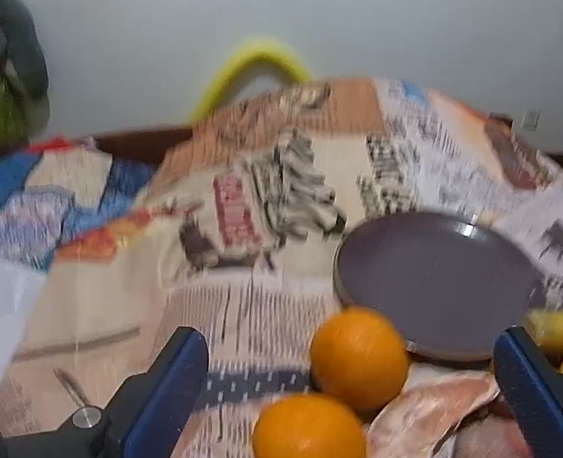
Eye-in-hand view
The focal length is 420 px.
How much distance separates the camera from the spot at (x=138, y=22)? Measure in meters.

1.35

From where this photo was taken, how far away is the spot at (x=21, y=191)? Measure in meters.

0.82

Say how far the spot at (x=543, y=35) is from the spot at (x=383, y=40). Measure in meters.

0.77

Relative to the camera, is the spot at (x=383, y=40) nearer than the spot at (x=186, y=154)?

no

